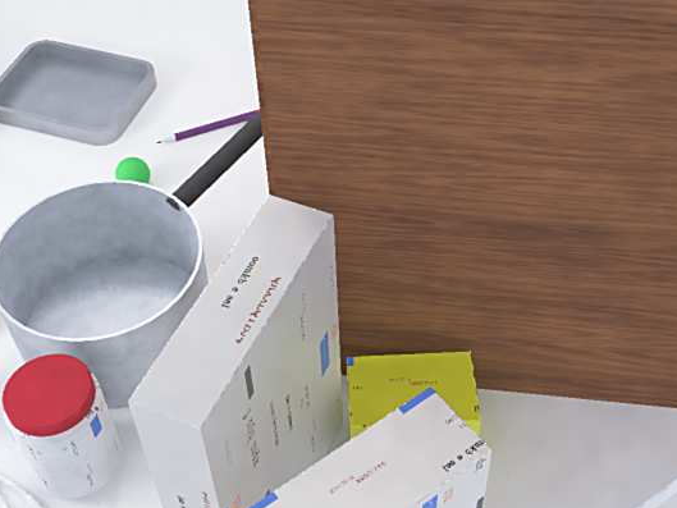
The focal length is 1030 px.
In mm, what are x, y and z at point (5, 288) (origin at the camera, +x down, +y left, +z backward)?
(33, 322, -1003)

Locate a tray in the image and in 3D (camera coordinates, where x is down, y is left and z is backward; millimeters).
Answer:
[71, 92], at (-204, 338, -1304)

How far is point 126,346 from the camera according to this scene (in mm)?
927

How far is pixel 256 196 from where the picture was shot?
117.9 centimetres

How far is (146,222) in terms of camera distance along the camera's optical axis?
1.073 metres

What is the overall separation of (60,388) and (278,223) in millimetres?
260

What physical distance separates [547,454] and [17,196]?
659mm

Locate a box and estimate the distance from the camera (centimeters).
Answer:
(247, 376), 69.4 centimeters

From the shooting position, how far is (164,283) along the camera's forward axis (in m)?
1.093

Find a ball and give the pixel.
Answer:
[133,170]

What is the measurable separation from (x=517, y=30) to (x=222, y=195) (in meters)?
0.566

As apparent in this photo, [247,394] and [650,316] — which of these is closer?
[247,394]

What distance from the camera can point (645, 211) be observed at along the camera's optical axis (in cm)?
79.0

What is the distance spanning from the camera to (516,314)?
0.906m

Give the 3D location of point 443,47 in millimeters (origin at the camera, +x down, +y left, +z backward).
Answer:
(-140, -71, -700)

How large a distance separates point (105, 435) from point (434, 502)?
1.147 ft

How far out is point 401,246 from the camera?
33.83 inches

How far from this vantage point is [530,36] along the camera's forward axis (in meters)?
0.683
